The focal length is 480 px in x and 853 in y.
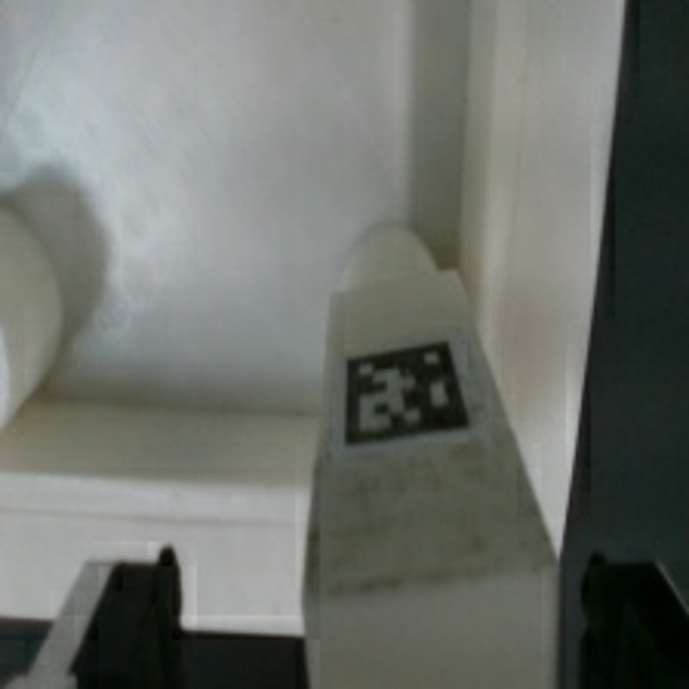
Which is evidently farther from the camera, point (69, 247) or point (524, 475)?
point (69, 247)

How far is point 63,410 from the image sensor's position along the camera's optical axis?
0.150 meters

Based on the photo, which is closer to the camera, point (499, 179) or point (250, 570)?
point (499, 179)

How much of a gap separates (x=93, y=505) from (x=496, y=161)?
0.377 feet

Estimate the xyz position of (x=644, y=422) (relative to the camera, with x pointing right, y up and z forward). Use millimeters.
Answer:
(93, -15, 155)

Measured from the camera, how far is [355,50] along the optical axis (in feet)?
0.429

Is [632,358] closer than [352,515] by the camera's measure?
No

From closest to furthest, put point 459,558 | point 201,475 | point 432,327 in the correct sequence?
point 459,558 < point 432,327 < point 201,475

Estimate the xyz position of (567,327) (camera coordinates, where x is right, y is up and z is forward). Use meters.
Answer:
(0.052, 0.002, 0.117)

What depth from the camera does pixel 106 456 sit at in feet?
0.446

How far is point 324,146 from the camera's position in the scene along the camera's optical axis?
0.446 ft

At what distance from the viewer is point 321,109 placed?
0.440 ft

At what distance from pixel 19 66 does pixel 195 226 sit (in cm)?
5.2

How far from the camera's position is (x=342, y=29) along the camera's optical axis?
5.11 inches

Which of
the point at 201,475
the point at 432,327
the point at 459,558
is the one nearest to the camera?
the point at 459,558

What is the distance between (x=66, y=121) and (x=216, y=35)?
0.147ft

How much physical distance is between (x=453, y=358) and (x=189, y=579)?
85mm

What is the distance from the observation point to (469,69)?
12.8 cm

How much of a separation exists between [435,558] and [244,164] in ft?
0.316

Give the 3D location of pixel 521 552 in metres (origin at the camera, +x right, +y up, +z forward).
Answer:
(0.021, -0.015, 0.060)

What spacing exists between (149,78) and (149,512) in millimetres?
66

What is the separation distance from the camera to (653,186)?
0.458 feet

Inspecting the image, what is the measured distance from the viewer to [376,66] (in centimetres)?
13.2
